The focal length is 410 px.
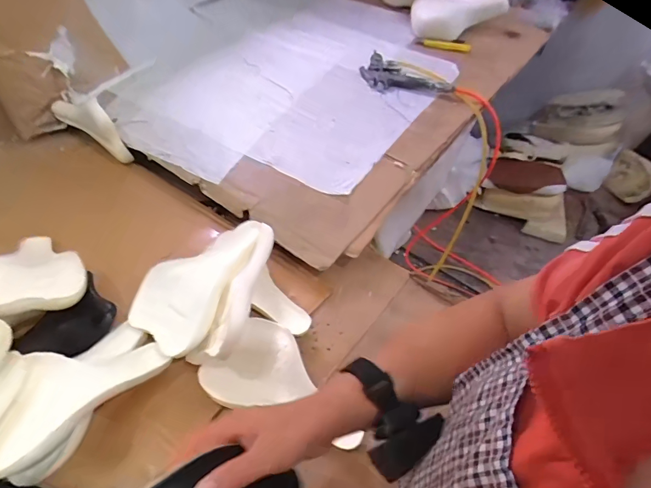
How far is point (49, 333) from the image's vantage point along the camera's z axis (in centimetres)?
58.8

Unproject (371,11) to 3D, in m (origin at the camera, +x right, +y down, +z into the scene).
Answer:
(0.135, -0.694, 1.254)

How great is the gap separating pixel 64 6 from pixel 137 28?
0.377 metres

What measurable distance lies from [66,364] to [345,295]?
17.28 inches

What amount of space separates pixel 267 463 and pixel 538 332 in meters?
0.222

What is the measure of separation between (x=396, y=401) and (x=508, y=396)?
0.125 metres

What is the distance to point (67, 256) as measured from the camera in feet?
2.195

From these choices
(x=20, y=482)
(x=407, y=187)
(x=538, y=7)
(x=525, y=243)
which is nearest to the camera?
(x=20, y=482)

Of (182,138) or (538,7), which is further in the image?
(538,7)

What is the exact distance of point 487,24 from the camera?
1.101 metres

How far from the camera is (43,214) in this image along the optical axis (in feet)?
2.586

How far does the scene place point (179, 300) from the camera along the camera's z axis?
2.035ft

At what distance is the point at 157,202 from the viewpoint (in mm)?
809

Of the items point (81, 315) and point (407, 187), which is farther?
point (407, 187)

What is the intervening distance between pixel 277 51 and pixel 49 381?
3.207 feet

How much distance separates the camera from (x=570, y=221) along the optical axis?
1.815 metres

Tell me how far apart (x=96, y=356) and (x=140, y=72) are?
1.326m

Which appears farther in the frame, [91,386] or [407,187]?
[407,187]

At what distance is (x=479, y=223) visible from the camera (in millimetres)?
1681

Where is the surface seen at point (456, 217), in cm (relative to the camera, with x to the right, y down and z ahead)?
(52.1, -10.3, 164.7)

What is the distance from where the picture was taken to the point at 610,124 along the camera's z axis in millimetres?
1685

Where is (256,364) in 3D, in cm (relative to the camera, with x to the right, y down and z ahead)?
(-10.1, 17.7, 59.5)

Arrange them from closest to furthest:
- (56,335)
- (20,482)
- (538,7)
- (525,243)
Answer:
(20,482) < (56,335) < (538,7) < (525,243)
